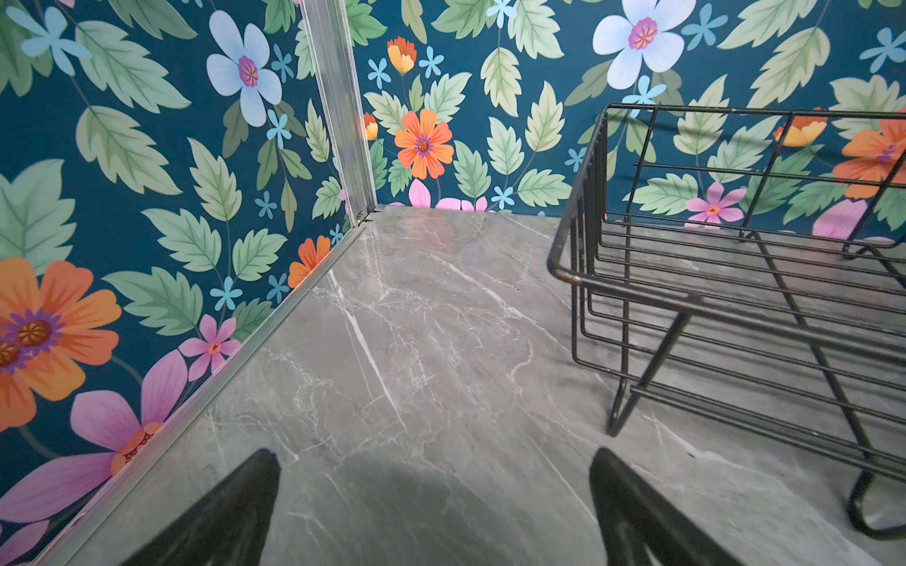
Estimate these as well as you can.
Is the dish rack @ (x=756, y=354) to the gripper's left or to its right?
Right
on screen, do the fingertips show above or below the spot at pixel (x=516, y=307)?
Below
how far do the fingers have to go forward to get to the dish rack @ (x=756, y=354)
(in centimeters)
Around 12.4 centimeters
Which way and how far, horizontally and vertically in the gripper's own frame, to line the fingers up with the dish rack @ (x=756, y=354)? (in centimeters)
Right by 23.6 centimeters, down by 6.0 centimeters
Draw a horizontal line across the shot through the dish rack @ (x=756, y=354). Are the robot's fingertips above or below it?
Below
